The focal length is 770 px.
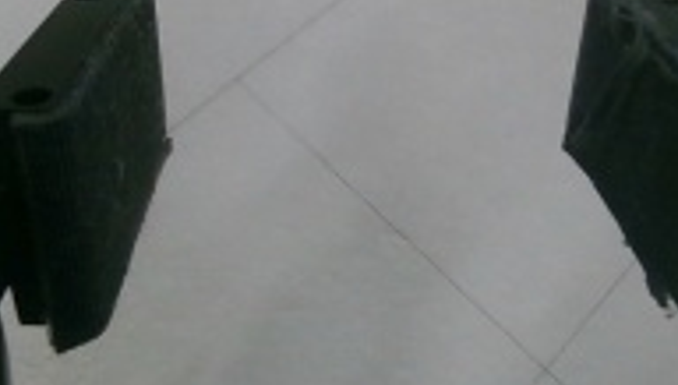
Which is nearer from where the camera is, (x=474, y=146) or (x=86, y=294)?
(x=86, y=294)

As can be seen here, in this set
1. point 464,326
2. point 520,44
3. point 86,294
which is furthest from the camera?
point 520,44

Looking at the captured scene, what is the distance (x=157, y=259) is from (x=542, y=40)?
107 millimetres

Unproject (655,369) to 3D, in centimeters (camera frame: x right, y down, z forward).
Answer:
(6.3, 3.5, 16.0)

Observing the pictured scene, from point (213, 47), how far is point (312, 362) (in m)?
0.078

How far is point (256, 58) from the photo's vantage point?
7.23 inches

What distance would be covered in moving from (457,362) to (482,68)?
70 millimetres

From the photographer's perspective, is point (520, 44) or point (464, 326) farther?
point (520, 44)

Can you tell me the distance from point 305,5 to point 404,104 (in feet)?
0.121

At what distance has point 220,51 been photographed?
184mm

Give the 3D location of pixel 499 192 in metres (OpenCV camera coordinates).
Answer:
(0.036, 0.000, 0.174)

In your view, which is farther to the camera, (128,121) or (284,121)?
(284,121)

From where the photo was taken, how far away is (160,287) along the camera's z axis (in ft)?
0.528

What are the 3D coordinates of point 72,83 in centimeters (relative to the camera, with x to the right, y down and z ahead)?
(-2.9, -1.2, 8.1)

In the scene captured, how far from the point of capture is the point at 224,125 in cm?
17.6

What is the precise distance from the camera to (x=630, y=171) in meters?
0.100

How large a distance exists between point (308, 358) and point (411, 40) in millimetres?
81

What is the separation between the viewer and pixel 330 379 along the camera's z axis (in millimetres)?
156

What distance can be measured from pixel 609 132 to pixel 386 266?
0.071 m

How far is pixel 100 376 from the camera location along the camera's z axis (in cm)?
15.3

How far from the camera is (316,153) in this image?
0.573ft

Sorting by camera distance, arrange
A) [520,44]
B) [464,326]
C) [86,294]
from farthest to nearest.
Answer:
[520,44]
[464,326]
[86,294]

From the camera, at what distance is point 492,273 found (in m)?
0.166
